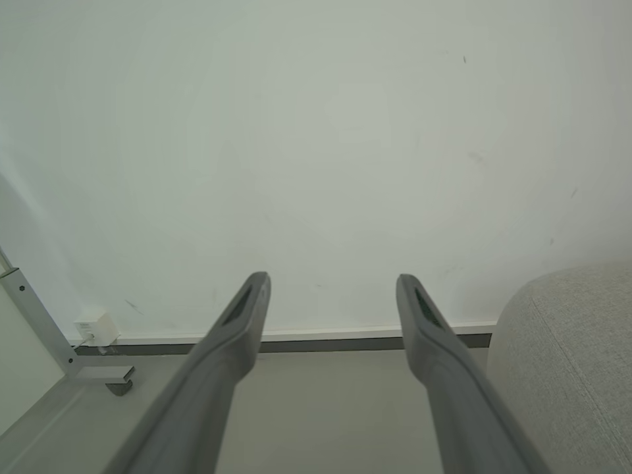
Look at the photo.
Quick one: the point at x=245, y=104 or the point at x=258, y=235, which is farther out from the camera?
the point at x=258, y=235
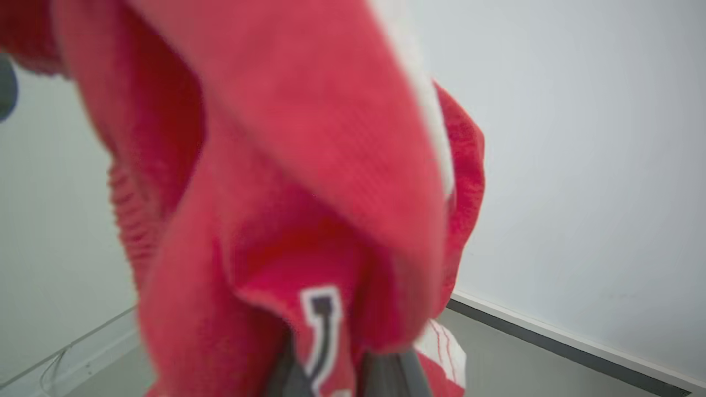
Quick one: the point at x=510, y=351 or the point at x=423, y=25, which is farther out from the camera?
the point at x=510, y=351
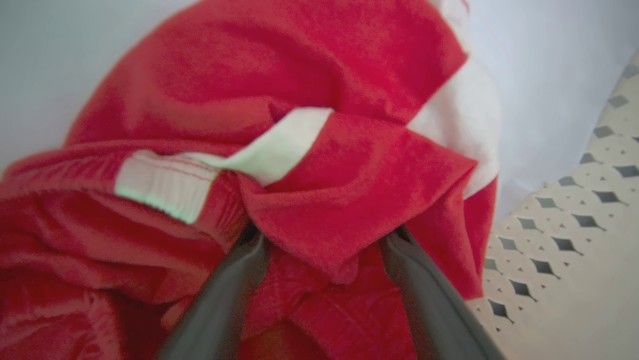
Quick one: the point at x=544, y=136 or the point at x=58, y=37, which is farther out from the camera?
the point at x=544, y=136
